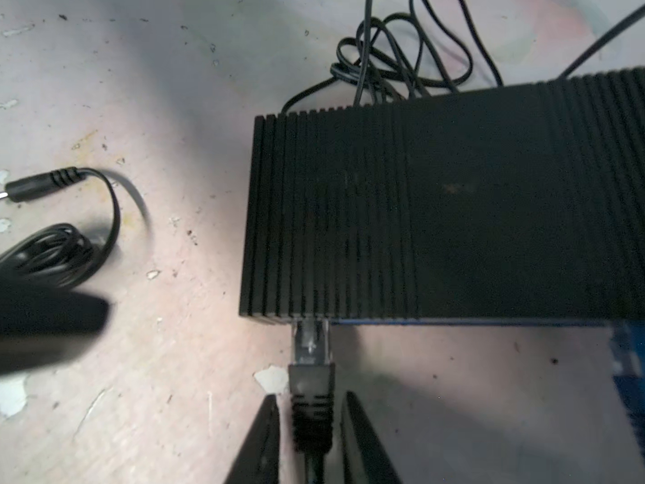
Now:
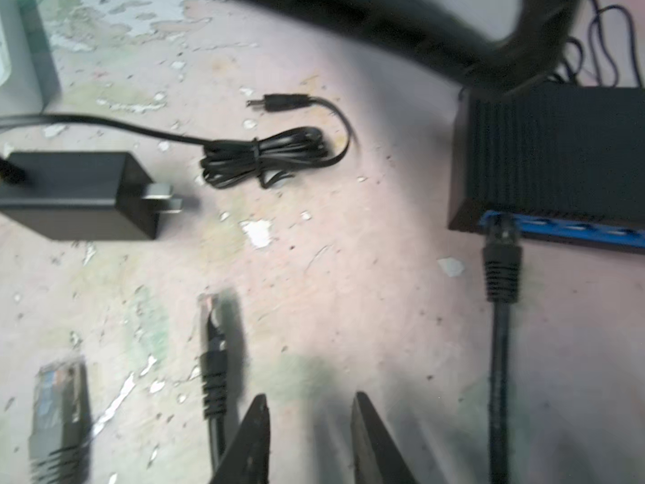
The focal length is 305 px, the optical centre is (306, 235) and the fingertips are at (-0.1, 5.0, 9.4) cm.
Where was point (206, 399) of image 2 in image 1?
out of view
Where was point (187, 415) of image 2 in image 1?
out of view
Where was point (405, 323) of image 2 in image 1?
out of view
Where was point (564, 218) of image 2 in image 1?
[381, 316]
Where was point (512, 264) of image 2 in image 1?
[318, 397]
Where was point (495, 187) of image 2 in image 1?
[280, 287]
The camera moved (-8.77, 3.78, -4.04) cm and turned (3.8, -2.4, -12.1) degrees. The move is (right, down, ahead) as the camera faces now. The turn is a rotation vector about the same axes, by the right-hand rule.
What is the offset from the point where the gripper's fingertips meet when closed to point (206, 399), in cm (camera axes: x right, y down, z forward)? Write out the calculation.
In image 1: out of view, so can't triangulate
Depth ≈ 11.4 cm
Right of the camera ≈ -3.8 cm
Down from the camera ≈ 5.7 cm
Offset = (right, down, depth) − fingertips = (-3.8, 5.7, 11.4) − (-0.1, 5.0, 9.4) = (-3.7, 0.7, 2.0) cm
Between the fingers? maybe
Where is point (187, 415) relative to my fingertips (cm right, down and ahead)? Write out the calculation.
In image 1: out of view, so can't triangulate
Depth ≈ 12.2 cm
Right of the camera ≈ -4.8 cm
Down from the camera ≈ 6.7 cm
Offset = (right, down, depth) − fingertips = (-4.8, 6.7, 12.2) − (-0.1, 5.0, 9.4) = (-4.7, 1.7, 2.8) cm
Between the fingers? no
